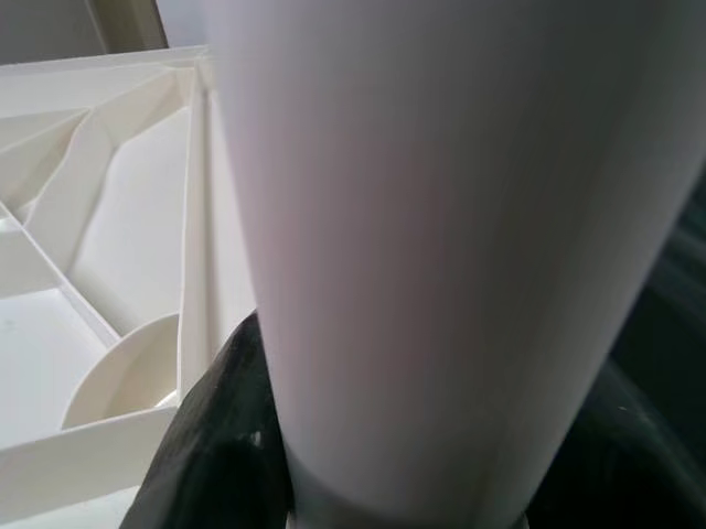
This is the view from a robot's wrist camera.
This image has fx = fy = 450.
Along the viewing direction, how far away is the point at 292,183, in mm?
47mm
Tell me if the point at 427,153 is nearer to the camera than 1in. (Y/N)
N
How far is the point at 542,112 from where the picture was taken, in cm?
3.9cm
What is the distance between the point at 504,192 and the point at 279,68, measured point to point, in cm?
2.4cm
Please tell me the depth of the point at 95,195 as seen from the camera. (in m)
0.250m
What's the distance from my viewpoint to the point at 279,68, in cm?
4.2cm
